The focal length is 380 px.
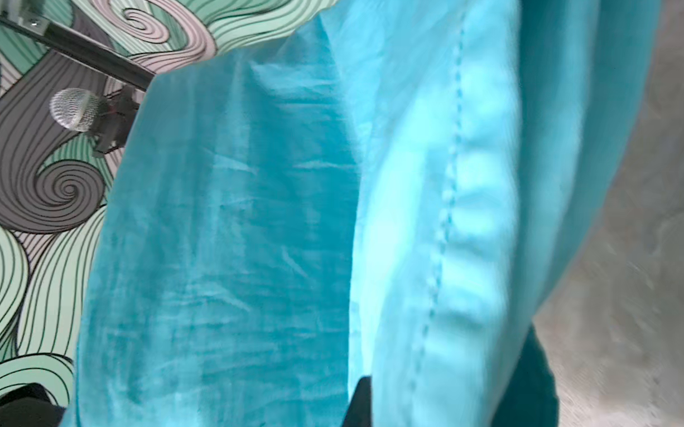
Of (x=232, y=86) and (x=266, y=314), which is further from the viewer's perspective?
(x=232, y=86)

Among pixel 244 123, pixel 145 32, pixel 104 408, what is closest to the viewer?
pixel 104 408

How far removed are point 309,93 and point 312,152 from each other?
35 mm

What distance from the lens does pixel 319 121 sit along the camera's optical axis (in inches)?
8.04

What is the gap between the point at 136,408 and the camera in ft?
0.479

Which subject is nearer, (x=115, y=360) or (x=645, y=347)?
(x=115, y=360)

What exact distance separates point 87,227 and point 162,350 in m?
0.697

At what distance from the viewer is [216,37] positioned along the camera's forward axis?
600mm

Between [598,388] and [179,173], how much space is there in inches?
11.27

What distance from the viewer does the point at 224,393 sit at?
149 mm

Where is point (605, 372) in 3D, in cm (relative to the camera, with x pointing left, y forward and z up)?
(-17.5, 23.3, -9.8)

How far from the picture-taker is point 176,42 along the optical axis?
641 millimetres

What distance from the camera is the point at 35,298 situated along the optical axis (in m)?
0.699

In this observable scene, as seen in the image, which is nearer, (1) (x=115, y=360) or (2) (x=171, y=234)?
(1) (x=115, y=360)

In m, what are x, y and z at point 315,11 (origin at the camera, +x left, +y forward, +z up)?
(0.033, 0.492, 0.252)

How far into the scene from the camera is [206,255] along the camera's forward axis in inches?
7.09

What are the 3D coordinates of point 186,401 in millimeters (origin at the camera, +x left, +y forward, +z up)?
(53, 147, -61)

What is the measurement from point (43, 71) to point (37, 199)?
0.205 metres

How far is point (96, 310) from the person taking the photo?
0.186 metres

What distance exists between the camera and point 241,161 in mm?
204

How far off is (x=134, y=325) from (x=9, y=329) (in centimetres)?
67.9

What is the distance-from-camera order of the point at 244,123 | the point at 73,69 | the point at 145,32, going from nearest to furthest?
the point at 244,123 < the point at 145,32 < the point at 73,69

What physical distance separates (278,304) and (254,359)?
2.1cm
